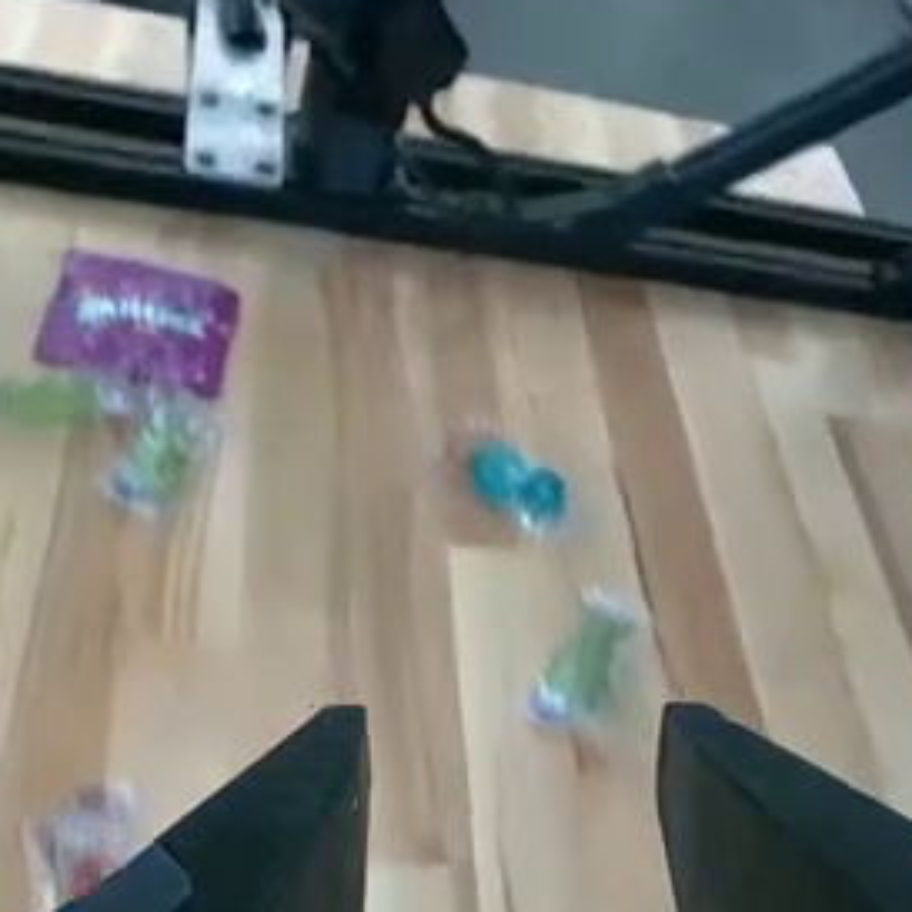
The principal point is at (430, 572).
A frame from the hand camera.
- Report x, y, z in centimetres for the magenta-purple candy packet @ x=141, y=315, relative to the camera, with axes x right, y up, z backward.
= (-13.3, 11.8, -50.3)
